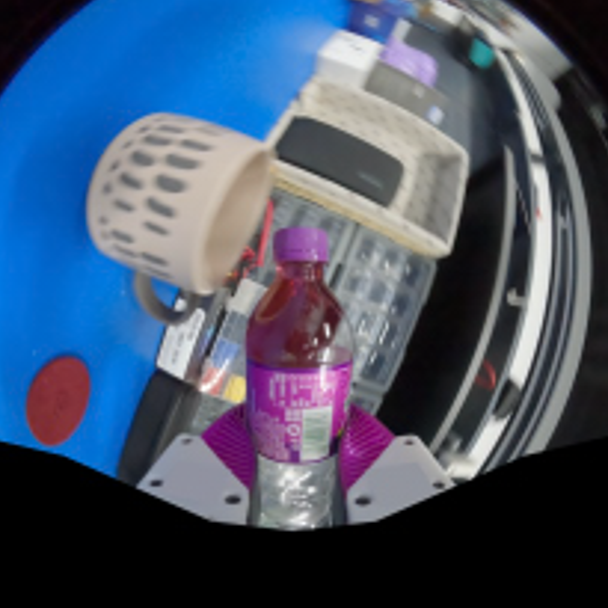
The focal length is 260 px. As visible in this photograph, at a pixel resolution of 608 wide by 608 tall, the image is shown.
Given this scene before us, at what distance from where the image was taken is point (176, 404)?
0.956 ft

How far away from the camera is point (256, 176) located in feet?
0.504

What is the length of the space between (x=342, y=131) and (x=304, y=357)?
407mm

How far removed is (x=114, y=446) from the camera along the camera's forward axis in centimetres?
22.8

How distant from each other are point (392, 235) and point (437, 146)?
0.780 feet

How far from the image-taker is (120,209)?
0.093 metres

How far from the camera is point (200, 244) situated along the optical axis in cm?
10.0

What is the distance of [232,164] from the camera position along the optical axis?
0.311 feet

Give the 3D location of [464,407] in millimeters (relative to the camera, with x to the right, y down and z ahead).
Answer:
(408, 266, 525)

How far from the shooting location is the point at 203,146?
0.094 meters

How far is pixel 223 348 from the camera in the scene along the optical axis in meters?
0.375

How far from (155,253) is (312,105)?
1.646 feet

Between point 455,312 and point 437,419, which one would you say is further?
point 455,312

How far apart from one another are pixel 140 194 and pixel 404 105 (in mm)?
588

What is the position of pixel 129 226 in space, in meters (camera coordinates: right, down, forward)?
(-0.082, -0.036, 0.097)

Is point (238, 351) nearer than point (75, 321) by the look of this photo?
No

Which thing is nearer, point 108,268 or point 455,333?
point 108,268

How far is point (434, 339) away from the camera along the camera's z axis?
484mm

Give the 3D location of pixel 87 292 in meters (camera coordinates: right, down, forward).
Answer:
(-0.152, -0.007, 0.134)

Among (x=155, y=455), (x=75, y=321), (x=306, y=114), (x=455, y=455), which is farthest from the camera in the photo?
(x=306, y=114)

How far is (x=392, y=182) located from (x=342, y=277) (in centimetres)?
18.7

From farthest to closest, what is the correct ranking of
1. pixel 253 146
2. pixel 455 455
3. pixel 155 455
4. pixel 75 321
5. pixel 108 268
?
pixel 455 455, pixel 155 455, pixel 108 268, pixel 75 321, pixel 253 146

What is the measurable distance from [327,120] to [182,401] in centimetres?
56.3
